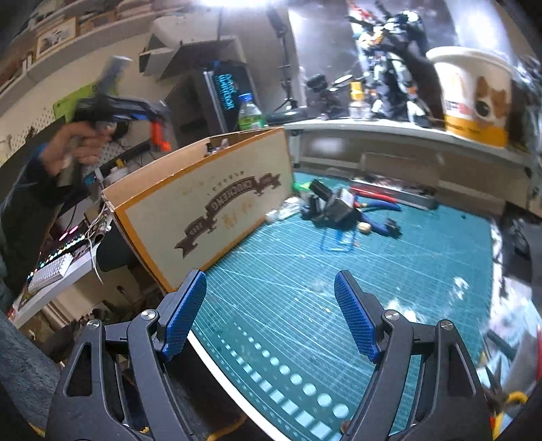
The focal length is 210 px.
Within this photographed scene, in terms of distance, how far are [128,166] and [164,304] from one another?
1107mm

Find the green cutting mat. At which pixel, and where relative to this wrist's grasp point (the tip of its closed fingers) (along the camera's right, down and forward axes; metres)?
[305, 283], offset (0.045, 0.046, 0.128)

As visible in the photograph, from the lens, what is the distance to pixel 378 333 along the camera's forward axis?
6.5 centimetres

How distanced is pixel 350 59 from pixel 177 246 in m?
0.579

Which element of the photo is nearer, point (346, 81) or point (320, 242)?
point (320, 242)

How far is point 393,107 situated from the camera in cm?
35.7

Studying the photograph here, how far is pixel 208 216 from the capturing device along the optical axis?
0.302 meters

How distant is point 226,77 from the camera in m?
0.562

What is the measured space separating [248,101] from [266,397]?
54.9cm

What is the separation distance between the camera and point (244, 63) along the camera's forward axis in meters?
0.600

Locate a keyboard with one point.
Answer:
[50,271]

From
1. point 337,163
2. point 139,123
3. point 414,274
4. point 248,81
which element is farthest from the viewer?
point 139,123

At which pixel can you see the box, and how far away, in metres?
(203, 204), 0.291 metres

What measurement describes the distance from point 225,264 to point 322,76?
451 mm

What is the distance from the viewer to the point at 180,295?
89mm

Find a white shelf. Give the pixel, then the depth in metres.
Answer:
[389,130], 0.325 metres

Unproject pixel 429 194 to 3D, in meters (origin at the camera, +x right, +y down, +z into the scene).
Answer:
(0.315, -0.048, 0.323)

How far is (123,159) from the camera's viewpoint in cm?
86.0

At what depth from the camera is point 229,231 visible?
340mm

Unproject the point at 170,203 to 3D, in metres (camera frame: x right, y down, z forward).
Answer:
(-0.128, -0.019, 0.250)

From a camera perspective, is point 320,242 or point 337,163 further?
point 337,163
